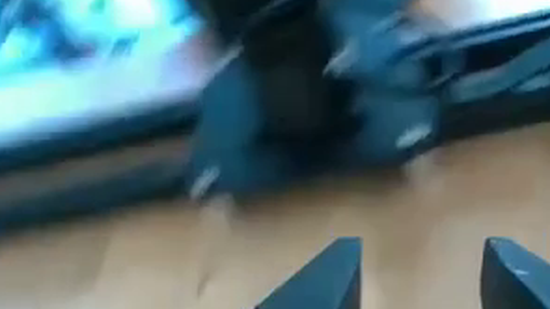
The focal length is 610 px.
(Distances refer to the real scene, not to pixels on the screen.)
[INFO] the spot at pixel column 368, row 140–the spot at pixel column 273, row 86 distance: 5cm.
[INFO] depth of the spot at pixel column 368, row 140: 29cm.
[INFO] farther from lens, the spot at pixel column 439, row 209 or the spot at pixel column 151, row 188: The spot at pixel column 151, row 188.
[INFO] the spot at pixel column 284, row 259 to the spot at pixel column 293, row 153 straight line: 5cm.
